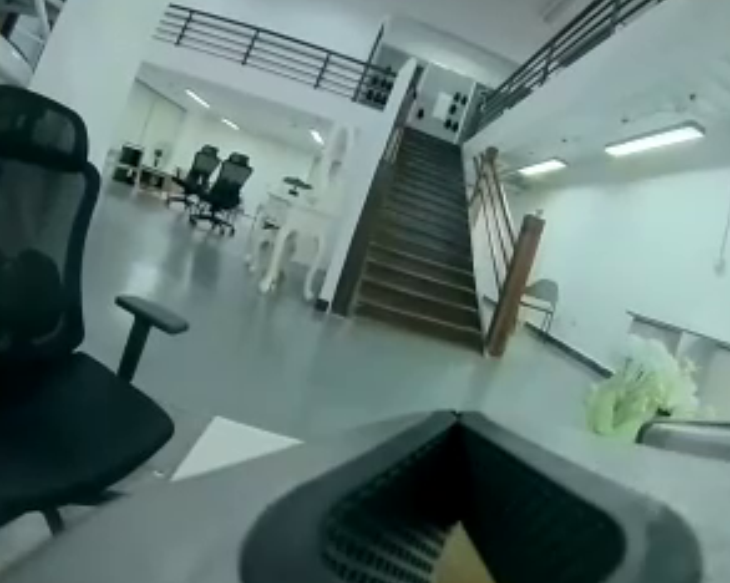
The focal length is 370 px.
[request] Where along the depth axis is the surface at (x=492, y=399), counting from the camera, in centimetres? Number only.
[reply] 227.3
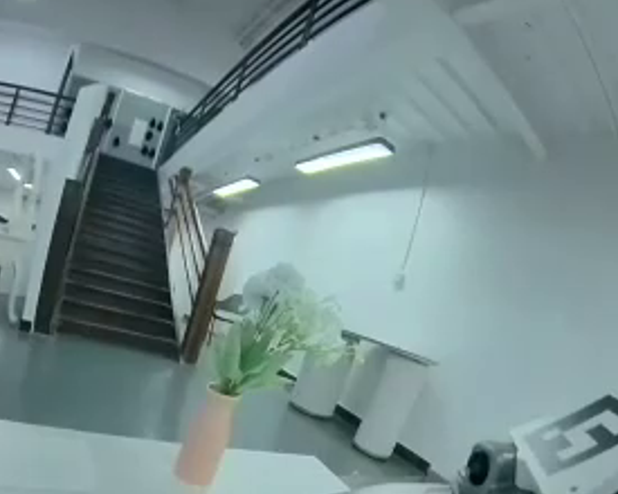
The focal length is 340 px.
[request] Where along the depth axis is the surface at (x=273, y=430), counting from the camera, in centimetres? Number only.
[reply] 204.5
